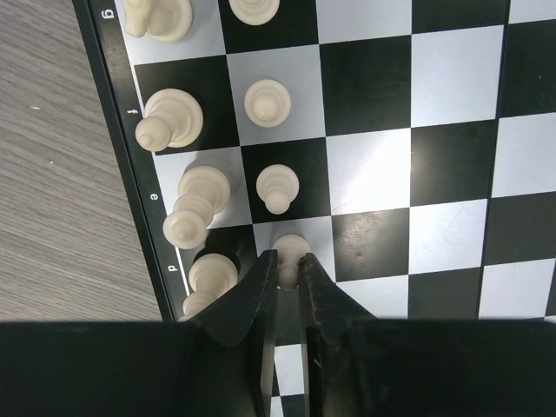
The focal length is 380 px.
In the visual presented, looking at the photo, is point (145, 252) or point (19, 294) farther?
point (19, 294)

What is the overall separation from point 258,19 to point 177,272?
102 mm

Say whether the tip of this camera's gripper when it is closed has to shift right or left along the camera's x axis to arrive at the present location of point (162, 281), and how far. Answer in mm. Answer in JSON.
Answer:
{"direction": "left", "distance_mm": 53}

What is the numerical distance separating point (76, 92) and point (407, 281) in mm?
155

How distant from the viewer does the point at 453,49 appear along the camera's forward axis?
12.6 cm

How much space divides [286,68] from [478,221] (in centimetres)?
9.8

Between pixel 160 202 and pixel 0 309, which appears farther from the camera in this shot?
pixel 0 309

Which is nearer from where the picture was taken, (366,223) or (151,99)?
(151,99)

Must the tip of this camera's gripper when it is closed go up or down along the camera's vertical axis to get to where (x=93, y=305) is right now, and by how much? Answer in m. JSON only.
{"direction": "down", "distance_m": 0.027}

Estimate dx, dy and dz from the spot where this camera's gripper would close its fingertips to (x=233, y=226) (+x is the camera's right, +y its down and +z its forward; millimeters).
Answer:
(-21, -13, 1)

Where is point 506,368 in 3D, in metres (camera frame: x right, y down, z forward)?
(0.019, 0.013, 0.030)

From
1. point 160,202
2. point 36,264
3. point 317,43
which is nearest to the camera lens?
point 317,43

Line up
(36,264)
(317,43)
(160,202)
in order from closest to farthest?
(317,43)
(160,202)
(36,264)

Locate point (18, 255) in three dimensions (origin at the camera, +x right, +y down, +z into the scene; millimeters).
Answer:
(-118, 22, 175)

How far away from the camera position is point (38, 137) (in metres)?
0.15

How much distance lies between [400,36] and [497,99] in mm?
43

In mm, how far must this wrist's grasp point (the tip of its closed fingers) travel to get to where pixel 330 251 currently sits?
19

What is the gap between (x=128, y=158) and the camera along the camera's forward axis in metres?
0.14

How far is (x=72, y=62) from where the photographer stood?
14.4 cm

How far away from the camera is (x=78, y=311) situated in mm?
186

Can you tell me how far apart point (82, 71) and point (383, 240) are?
13.5 centimetres

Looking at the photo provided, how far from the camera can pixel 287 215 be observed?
14.9cm

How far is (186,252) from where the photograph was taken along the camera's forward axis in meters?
0.15

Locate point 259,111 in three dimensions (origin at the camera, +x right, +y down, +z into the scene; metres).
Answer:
(-0.006, -0.033, 0.130)

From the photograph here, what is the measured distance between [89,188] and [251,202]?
0.07m

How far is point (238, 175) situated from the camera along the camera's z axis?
0.469ft

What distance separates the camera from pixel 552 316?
0.550 feet
